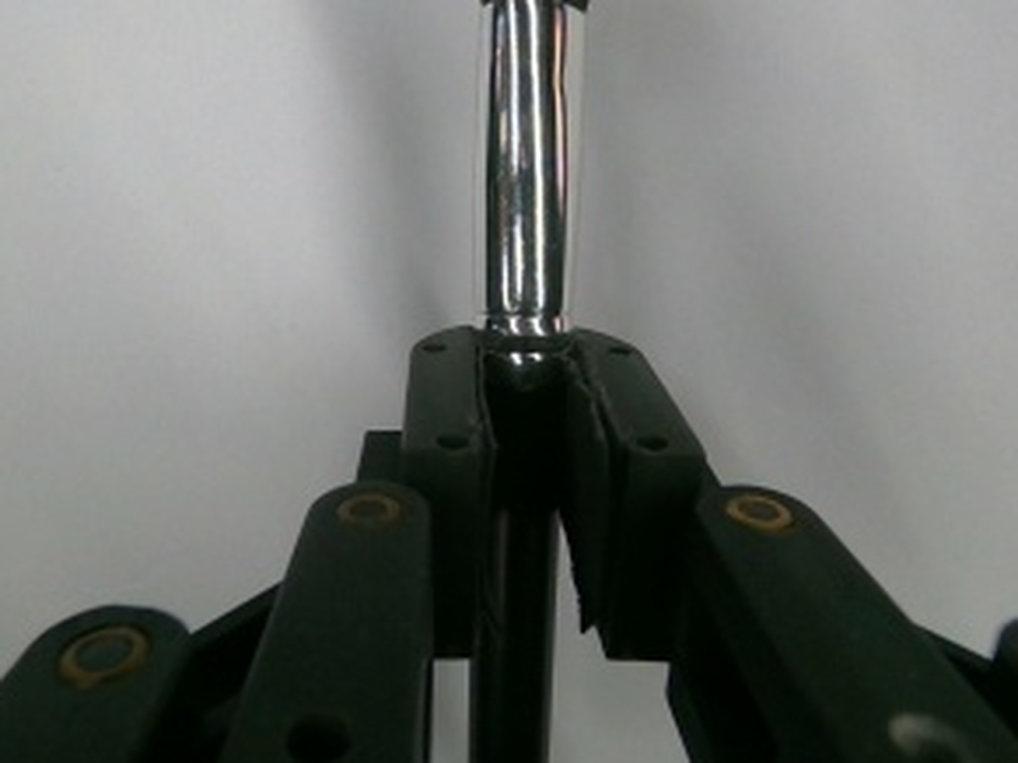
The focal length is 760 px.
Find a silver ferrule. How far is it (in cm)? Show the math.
Location: (529, 22)
Opposite edges: (480, 178), (575, 181)
Span in the image = √((575 - 480)² + (181 - 178)²) = 95 px
Physical span ≈ 1.0 cm
Distance = focal length × physical span / span in the image = 760 × 1.0 / 95 = 8.0 cm
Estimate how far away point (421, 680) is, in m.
0.049
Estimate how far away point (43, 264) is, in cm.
13.4
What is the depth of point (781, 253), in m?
0.136
